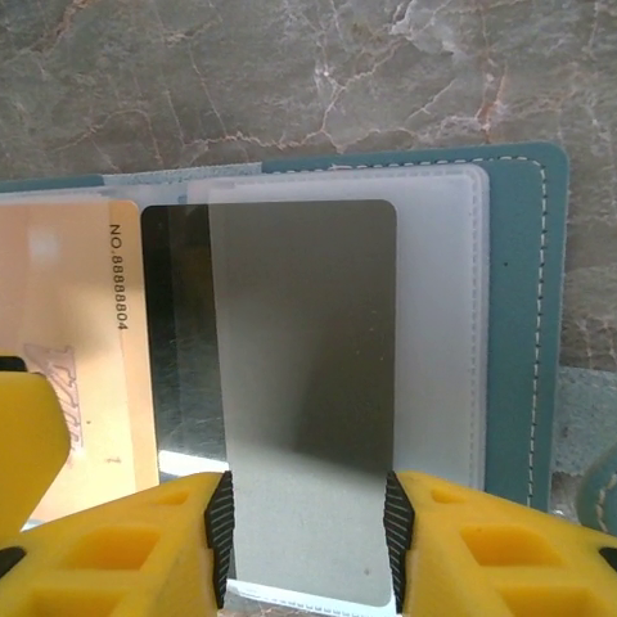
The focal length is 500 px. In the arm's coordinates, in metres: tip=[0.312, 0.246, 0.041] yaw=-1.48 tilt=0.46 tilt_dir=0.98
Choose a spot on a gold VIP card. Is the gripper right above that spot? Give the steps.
Gold VIP card: pixel (49, 266)
Spot straight below the gripper: (331, 462)
Error right in the image ≈ -0.071 m
Error up in the image ≈ 0.040 m
Image right, in the arm's axes = (cos(yaw), sin(yaw)) = (cos(-1.48), sin(-1.48)) = (0.091, -0.996)
Image up, in the arm's axes = (-sin(yaw), cos(yaw)) = (0.996, 0.091)
Move = error right × image right + error up × image up = -0.071 × (0.091, -0.996) + 0.040 × (0.996, 0.091) = (0.033, 0.074) m
Goal = tip + move = (0.312, 0.246) + (0.033, 0.074) = (0.345, 0.320) m
Distance to move = √(0.033² + 0.074²) = 0.081 m
Lined up (within 0.02 m)? 0.081 ≥ 0.02, so no
